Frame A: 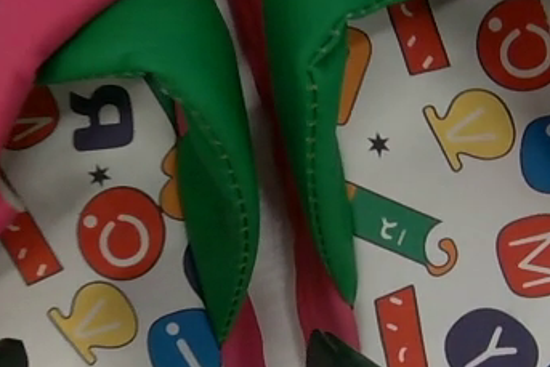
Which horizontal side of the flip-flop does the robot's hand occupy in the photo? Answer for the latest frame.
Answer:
Right.
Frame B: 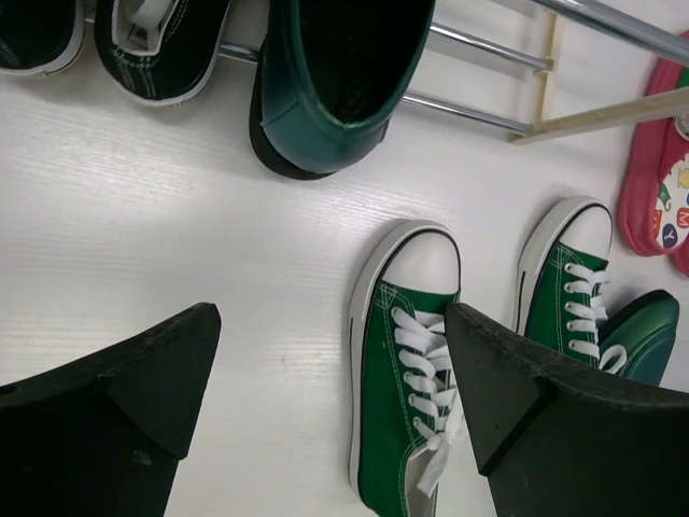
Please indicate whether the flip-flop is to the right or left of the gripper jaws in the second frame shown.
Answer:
Right.
